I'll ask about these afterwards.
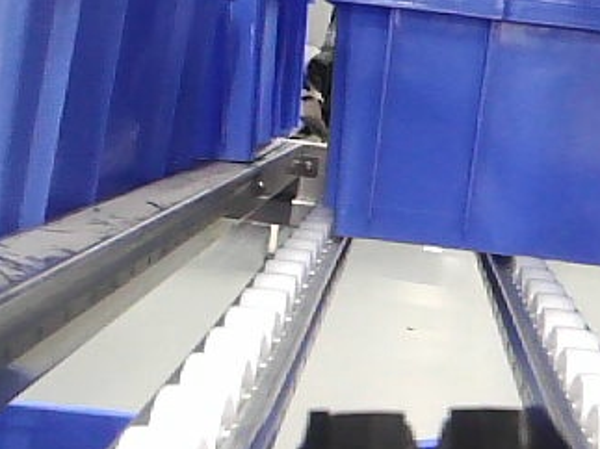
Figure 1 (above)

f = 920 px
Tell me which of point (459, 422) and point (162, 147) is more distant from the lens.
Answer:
point (162, 147)
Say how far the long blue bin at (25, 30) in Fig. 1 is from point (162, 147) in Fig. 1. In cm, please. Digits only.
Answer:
29.3
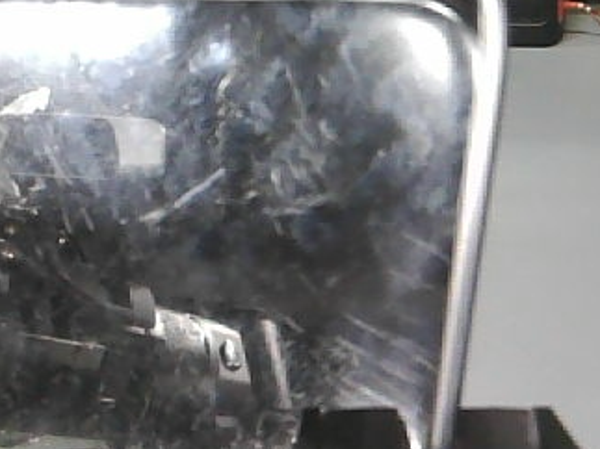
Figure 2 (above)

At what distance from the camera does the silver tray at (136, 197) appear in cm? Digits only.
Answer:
20.7
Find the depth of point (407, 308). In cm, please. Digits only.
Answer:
17.1
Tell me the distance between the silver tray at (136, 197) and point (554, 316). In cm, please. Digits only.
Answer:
167.5
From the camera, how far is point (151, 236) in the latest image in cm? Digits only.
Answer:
20.4
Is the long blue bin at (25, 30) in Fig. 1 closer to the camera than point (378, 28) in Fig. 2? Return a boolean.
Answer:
false
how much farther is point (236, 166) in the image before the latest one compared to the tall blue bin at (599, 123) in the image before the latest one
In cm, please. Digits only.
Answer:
24.5
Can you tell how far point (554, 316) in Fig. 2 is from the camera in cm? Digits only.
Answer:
178.2
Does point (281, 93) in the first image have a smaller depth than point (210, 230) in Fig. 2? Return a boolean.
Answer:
false
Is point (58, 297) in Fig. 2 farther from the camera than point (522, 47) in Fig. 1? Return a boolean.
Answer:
false
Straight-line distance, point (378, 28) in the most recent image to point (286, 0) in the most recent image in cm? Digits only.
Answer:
2.3
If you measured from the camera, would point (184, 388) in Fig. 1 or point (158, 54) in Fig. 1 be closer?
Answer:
point (184, 388) in Fig. 1
